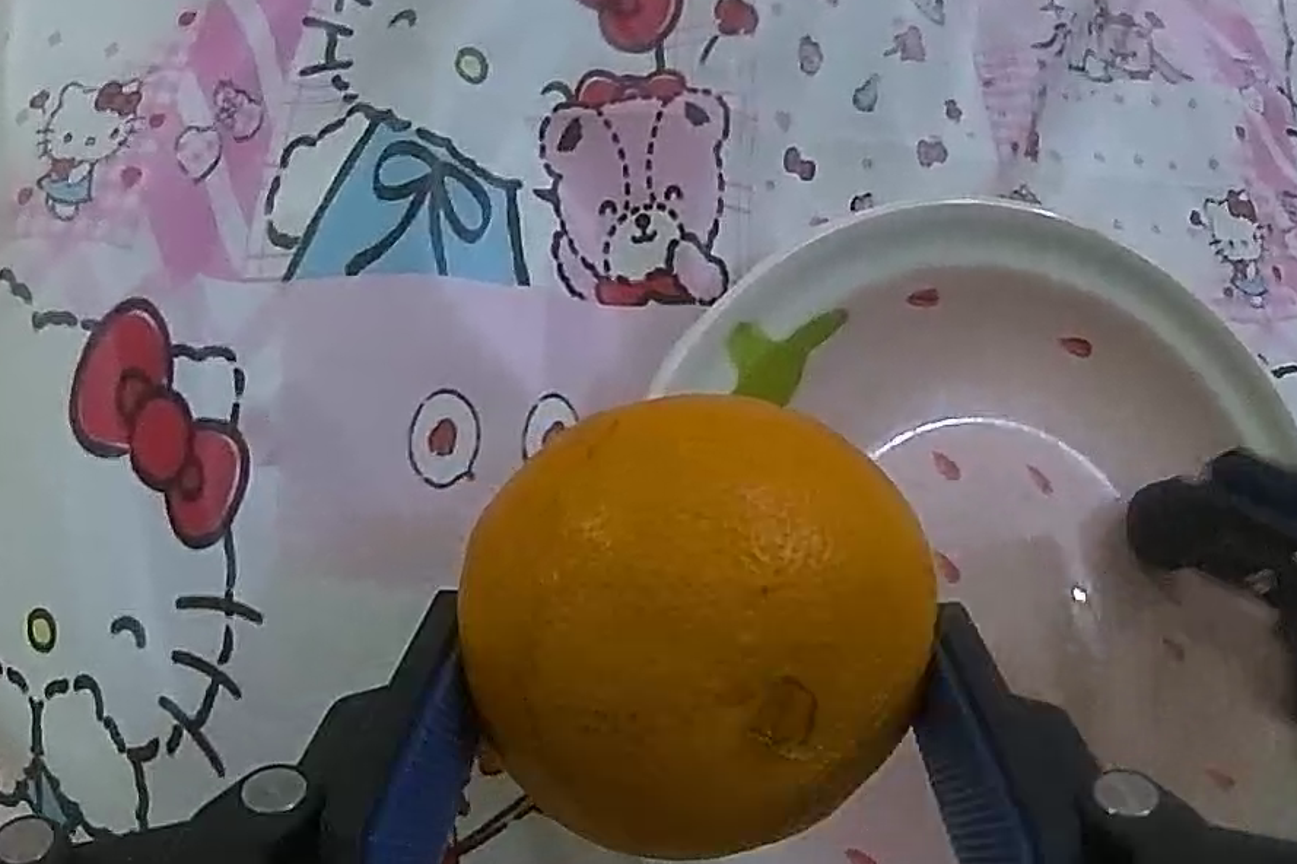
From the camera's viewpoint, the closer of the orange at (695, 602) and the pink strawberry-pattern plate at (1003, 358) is the orange.
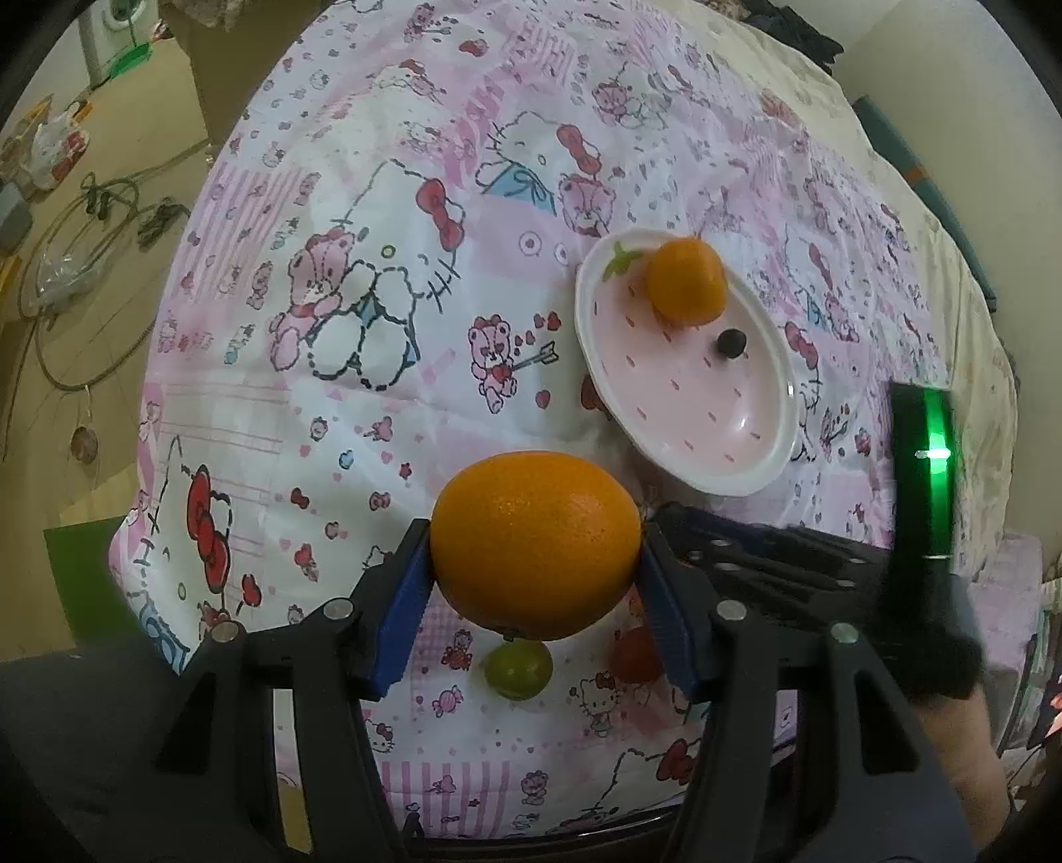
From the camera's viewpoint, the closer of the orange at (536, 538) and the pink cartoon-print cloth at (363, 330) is the orange.
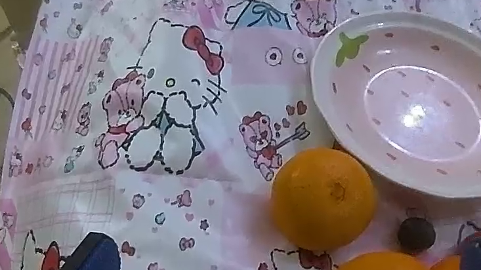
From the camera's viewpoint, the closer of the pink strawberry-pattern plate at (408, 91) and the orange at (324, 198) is the orange.
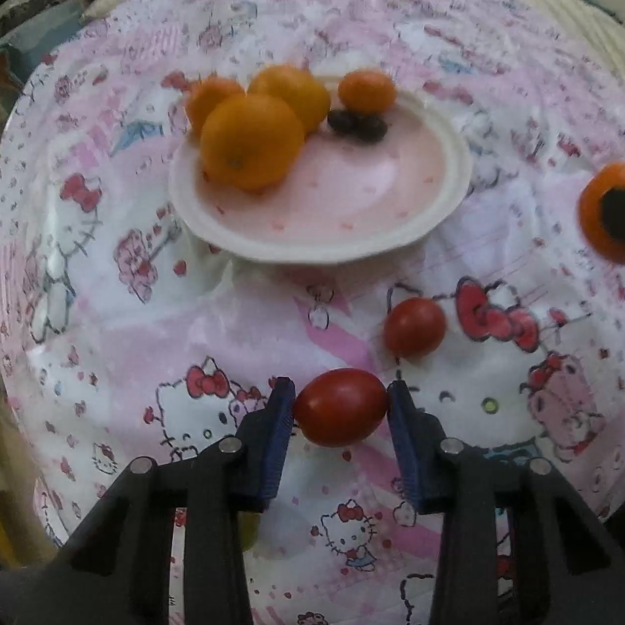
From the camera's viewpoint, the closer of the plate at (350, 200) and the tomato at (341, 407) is the tomato.
